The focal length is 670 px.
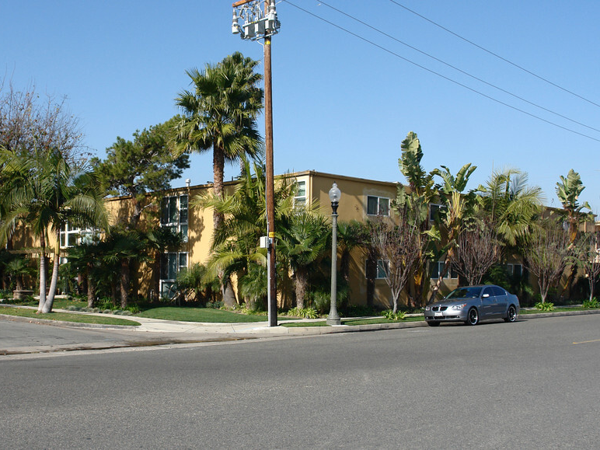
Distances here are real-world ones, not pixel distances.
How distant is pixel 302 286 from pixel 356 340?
7.46 metres

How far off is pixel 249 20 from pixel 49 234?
1941 centimetres

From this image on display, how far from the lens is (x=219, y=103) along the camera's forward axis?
2474cm

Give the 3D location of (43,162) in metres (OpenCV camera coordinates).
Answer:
(-9.35, -2.27, 23.93)

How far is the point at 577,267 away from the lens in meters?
38.9

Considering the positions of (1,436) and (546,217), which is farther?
(546,217)

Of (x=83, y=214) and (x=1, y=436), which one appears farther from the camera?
(x=83, y=214)

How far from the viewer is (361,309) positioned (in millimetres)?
25633

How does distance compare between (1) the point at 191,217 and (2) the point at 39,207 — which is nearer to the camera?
(2) the point at 39,207

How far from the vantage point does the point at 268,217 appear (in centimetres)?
2087

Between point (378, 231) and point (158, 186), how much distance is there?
12.4 metres

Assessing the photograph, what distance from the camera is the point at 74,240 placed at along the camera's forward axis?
108 ft

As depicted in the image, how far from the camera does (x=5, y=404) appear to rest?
7678mm

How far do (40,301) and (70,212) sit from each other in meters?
3.60

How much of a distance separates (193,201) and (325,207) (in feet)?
19.2

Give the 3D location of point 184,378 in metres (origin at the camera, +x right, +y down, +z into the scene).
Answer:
(-1.74, 2.31, 9.99)

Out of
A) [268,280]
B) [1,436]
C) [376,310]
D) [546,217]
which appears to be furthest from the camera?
[546,217]

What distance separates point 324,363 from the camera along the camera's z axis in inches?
470

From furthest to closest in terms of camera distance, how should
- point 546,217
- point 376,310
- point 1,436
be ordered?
point 546,217 > point 376,310 > point 1,436

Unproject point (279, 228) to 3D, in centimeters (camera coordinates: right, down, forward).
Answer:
(-74, 14, 2376)

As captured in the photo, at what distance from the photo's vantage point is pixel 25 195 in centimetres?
2344

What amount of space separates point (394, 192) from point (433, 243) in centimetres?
268

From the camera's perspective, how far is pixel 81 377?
392 inches
